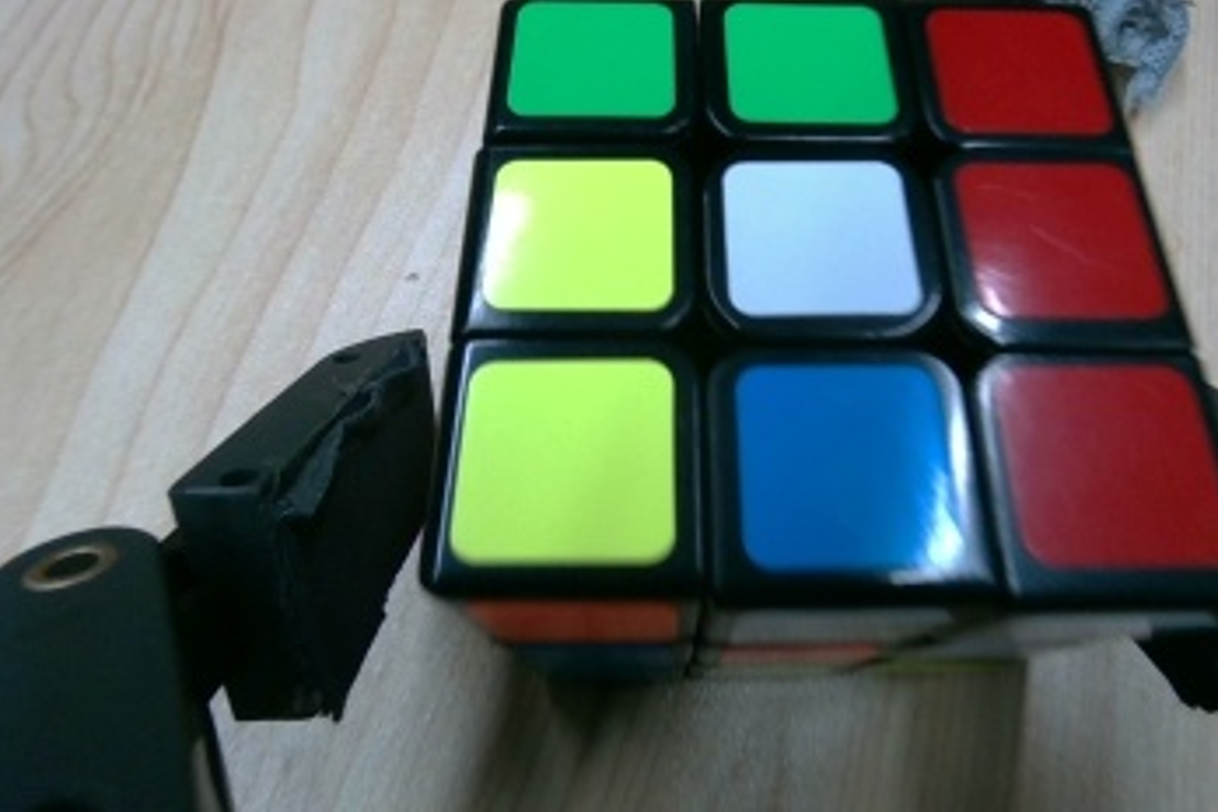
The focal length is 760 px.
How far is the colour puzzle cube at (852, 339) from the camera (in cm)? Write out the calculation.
True size ≈ 6.3 cm
Opposite edges: (456, 339), (1188, 339)
Size in the image = 1188 - 456 = 732 px
Distance from the camera = focal length · true size / size in the image = 760 · 6.3 / 732 = 6.5 cm
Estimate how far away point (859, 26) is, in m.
0.08
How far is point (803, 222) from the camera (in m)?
0.07
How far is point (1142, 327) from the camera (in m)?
0.07
